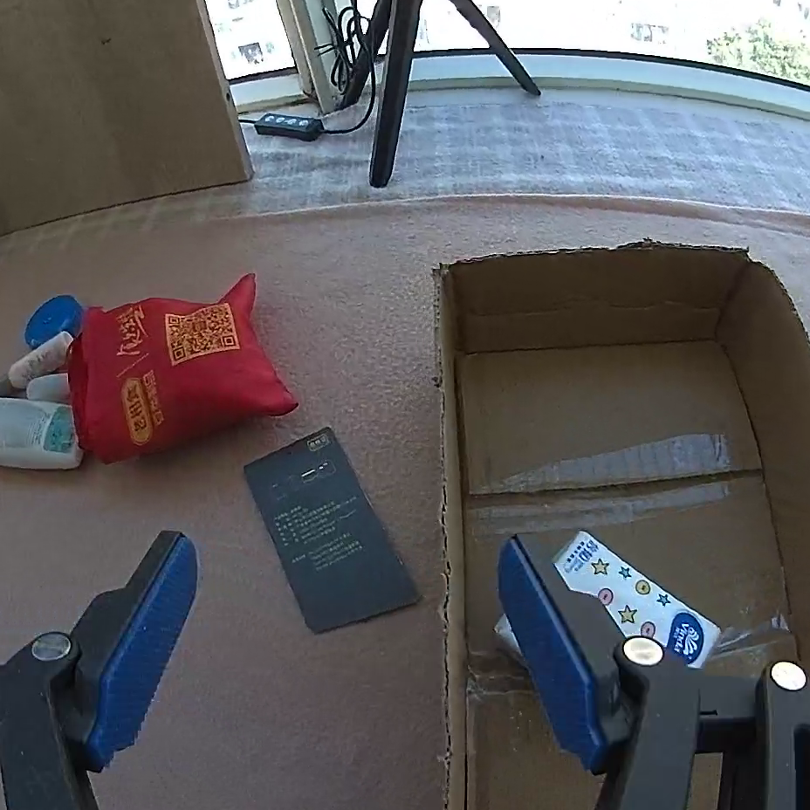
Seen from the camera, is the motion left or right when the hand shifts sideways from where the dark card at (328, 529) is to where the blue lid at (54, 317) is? left
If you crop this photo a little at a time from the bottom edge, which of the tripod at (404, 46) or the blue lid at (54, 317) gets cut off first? the blue lid
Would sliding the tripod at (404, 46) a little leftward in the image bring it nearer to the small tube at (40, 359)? yes
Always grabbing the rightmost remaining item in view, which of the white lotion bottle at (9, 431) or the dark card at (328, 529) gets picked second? the white lotion bottle
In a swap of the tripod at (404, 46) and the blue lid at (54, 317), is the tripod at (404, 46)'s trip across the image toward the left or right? left
